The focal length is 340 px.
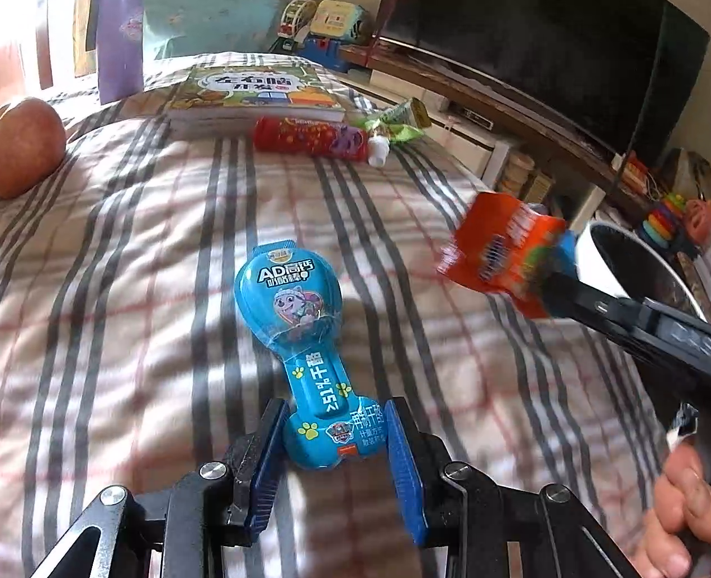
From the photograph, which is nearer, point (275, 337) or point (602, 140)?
point (275, 337)

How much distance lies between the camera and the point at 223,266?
0.528ft

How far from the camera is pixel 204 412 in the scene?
11.0 cm

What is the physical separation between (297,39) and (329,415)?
1733mm

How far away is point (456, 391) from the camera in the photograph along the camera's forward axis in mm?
146

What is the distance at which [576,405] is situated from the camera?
0.15 m

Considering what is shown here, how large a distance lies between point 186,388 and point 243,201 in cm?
12.6

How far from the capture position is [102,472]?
3.30 inches

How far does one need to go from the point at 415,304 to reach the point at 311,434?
0.09 metres

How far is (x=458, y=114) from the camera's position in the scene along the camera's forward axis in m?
1.15

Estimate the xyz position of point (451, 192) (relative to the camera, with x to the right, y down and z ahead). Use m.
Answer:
(0.077, -0.078, 0.261)

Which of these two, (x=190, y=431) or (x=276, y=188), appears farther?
(x=276, y=188)

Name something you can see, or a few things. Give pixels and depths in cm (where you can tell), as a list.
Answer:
- purple bottle (118, 31)
- blue cheese-stick wrapper (294, 309): 13.0 cm
- apple (18, 148)
- white-rimmed trash bin (624, 260): 31.1 cm
- picture book (255, 92): 28.9 cm
- striped bedspread (126, 287): 13.9 cm

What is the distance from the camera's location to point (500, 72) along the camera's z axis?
3.329 feet

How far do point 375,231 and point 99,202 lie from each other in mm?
181

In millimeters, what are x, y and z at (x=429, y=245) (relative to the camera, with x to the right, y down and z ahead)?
(44, -27, 205)

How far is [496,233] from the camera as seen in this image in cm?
16.0

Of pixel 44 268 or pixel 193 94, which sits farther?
pixel 193 94
